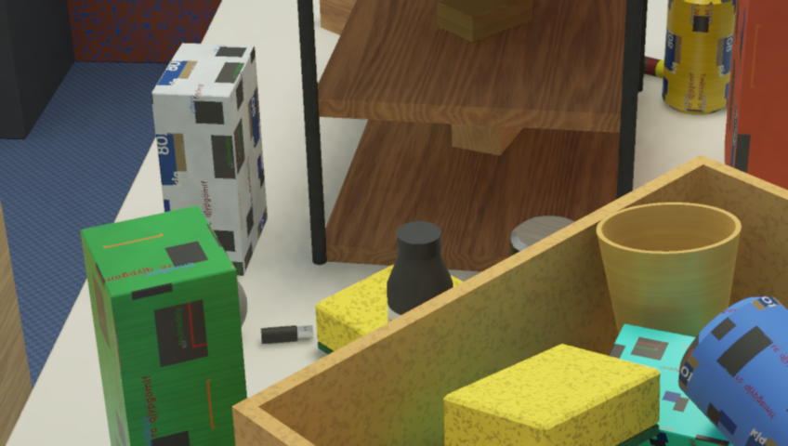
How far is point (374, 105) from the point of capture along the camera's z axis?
125.0 centimetres

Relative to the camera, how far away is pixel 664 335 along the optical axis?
974 millimetres

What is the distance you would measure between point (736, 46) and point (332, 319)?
0.428m

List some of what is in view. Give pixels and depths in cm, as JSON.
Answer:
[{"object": "cup", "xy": [669, 277], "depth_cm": 97.6}]

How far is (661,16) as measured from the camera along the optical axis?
173.6 centimetres

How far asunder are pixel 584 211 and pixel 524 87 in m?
0.145

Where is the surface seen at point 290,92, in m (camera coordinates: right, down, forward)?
(-0.101, -0.127, 1.600)

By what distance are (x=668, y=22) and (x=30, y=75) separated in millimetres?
1798

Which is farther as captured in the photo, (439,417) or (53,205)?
(53,205)

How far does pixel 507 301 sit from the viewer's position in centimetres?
100.2

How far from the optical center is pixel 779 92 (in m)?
1.240

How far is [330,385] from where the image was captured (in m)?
0.914

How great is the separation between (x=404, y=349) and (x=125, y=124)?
2.213 metres

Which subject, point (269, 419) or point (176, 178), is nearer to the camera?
point (269, 419)

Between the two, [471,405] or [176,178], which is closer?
[471,405]

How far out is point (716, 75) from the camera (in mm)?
1512

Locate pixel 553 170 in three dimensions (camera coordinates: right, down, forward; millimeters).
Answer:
(137, -45, 1418)

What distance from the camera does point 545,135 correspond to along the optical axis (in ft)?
4.841
